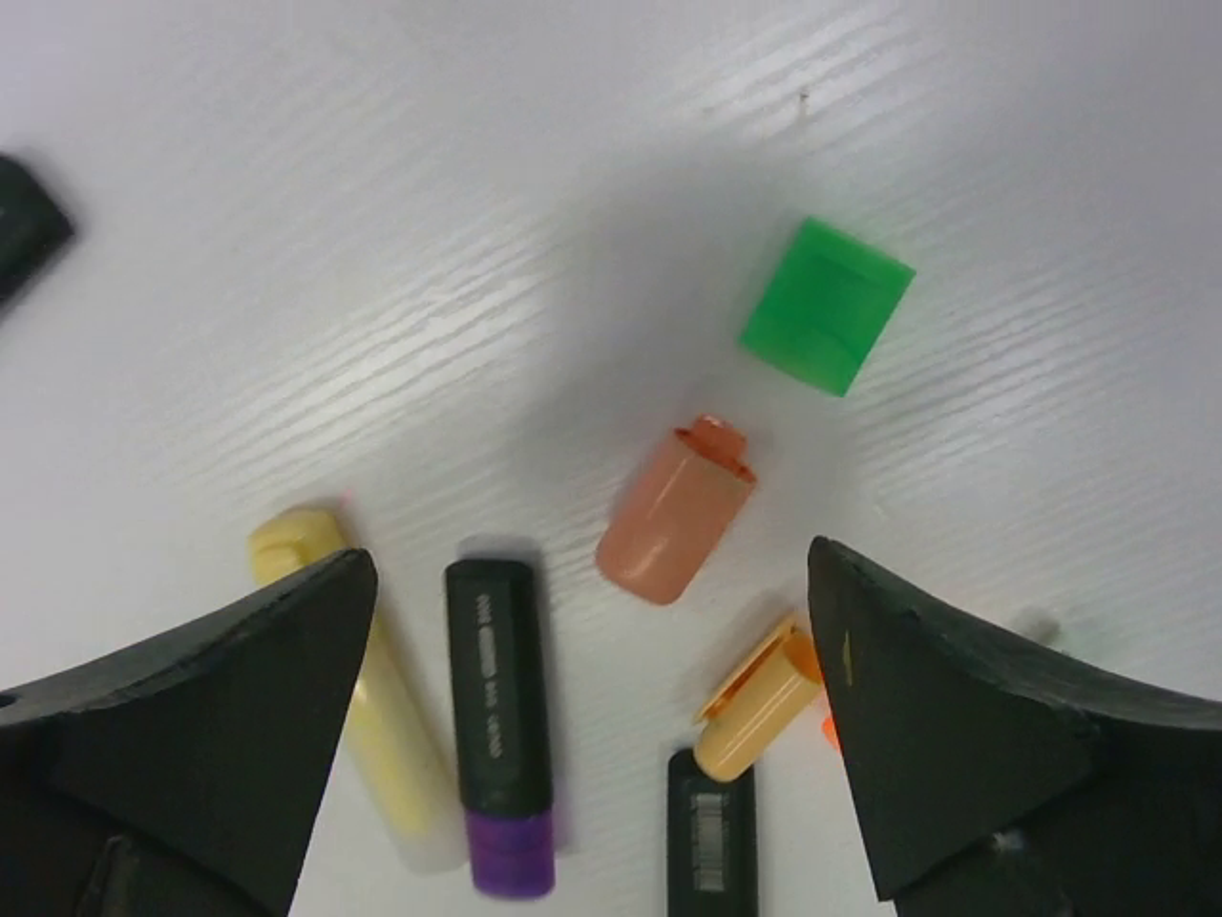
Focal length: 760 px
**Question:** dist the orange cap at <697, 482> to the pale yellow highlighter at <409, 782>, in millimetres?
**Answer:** 126 millimetres

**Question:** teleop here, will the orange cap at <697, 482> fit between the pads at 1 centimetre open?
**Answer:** no

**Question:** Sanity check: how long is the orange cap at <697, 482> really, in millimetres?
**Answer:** 45 millimetres

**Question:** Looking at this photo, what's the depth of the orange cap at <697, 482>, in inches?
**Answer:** 6.6 inches

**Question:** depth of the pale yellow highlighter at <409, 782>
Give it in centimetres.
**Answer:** 21.5 centimetres

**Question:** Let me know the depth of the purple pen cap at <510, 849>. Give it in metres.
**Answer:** 0.213 metres

